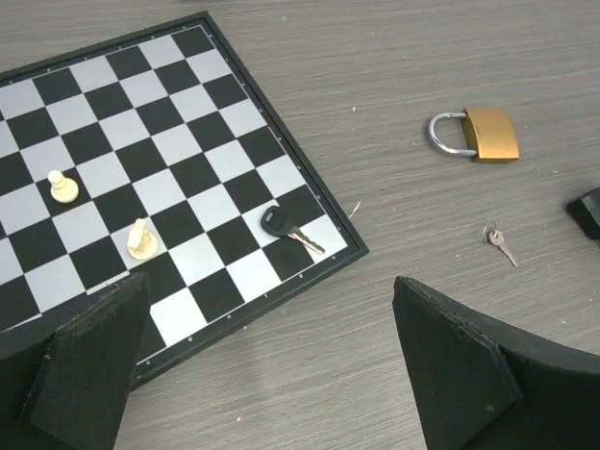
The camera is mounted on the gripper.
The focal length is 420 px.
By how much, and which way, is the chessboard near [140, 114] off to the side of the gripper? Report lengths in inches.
That's 5.0 in to the left.
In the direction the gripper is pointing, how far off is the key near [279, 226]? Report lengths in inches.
I'd say 6.3 in.
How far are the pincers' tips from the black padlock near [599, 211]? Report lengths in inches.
About 17.7 in straight-line.
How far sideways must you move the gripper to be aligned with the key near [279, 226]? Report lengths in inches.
Around 0.2 in to the right.
